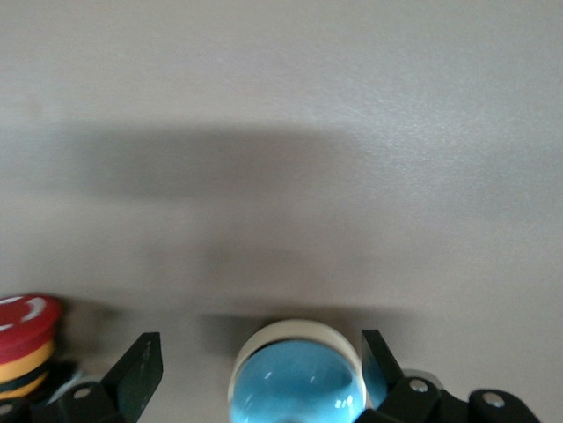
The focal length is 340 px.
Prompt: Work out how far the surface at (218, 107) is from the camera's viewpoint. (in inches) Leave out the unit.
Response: 5.7

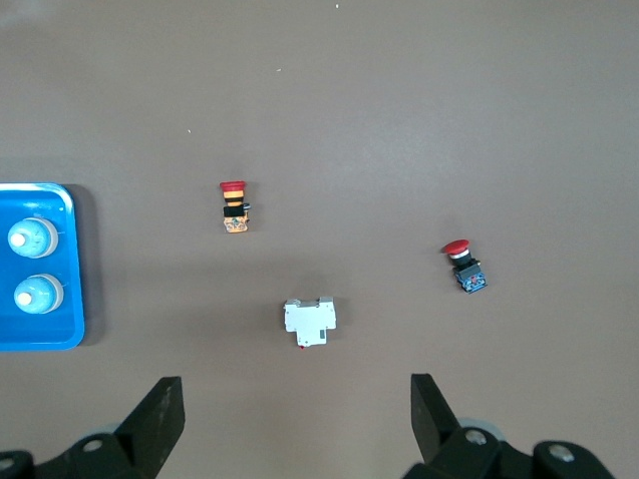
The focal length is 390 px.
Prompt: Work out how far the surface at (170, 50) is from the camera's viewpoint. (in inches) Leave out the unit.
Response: 23.2

